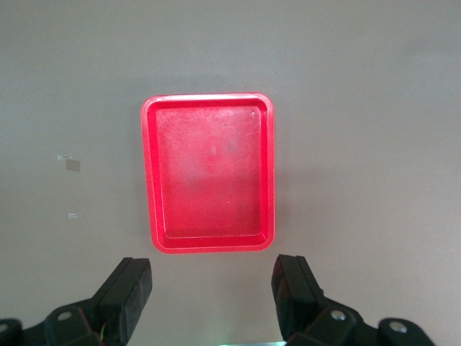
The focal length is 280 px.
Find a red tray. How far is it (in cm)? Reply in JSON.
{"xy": [209, 143], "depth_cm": 59.1}
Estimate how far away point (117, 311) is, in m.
0.17
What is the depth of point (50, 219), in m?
0.62
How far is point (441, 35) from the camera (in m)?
0.56
